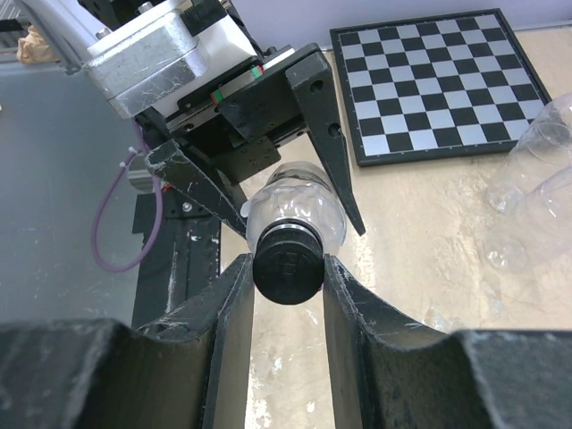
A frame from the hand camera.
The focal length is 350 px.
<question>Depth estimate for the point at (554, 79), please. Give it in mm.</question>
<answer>About 581 millimetres</answer>
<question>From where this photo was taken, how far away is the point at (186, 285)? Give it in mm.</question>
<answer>About 463 millimetres</answer>
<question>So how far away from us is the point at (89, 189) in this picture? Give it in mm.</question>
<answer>About 542 millimetres</answer>
